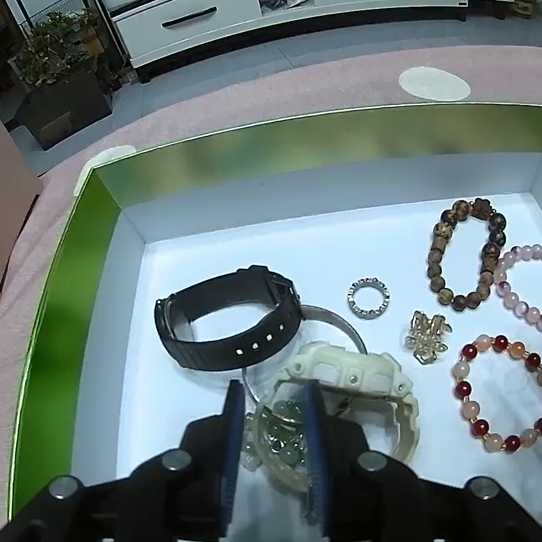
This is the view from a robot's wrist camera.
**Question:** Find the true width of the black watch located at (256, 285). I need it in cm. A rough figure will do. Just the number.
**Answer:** 7

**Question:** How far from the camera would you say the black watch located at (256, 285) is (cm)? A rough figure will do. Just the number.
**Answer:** 19

